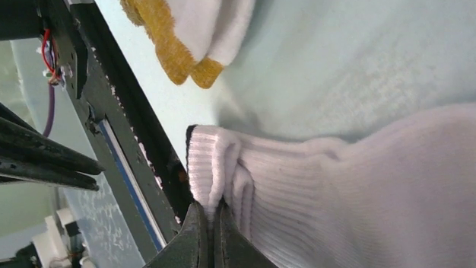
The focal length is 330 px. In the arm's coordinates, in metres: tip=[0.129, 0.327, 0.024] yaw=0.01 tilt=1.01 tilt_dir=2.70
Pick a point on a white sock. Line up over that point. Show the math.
White sock: pixel (401, 206)
Where the gripper would land: (237, 198)
Error right in the image ≈ 0.072 m
Error up in the image ≈ 0.040 m, after correcting for the viewing angle (in raw pixels, the point is below the landing spot)
Image right, in the arm's axes = (cos(yaw), sin(yaw)) = (cos(0.01), sin(0.01)) = (1.000, 0.010)
Image up, in the arm's axes = (-sin(yaw), cos(yaw)) = (-0.010, 1.000)
Move = error right * image right + error up * image up = 0.072 * (1.000, 0.010) + 0.040 * (-0.010, 1.000) = (0.072, 0.041) m
Target = tip + move = (0.129, 0.327) + (0.072, 0.041) = (0.201, 0.368) m
Length of the move = sqrt(0.072^2 + 0.041^2) = 0.083 m
Lined up before moving (within 0.02 m)? 0.083 >= 0.02, so no
